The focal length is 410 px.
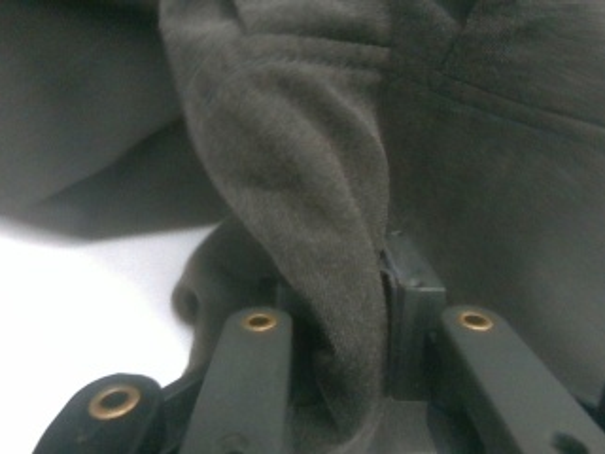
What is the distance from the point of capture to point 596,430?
4.9 centimetres

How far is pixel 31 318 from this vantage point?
16.4 cm

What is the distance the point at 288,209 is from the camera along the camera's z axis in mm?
85

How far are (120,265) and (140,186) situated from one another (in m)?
0.037

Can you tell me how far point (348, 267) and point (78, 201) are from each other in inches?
6.05

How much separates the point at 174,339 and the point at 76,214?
7.2 centimetres

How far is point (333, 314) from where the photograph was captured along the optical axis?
0.079 metres

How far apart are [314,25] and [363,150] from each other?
3.3 cm

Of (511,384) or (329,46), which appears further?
(329,46)

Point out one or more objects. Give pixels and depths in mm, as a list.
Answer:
- garment (324, 284): 80 mm

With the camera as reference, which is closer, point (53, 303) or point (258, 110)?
point (258, 110)

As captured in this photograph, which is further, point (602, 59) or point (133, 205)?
point (133, 205)

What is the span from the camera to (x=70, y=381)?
15.6cm

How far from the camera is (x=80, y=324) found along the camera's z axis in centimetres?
16.7

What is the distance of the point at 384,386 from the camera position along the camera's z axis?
0.273 ft

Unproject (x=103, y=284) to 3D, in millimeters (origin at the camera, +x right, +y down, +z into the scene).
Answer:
(-85, 25, 176)

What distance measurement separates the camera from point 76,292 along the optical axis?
0.565 feet

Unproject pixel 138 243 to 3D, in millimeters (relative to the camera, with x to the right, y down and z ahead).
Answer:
(-74, 7, 188)
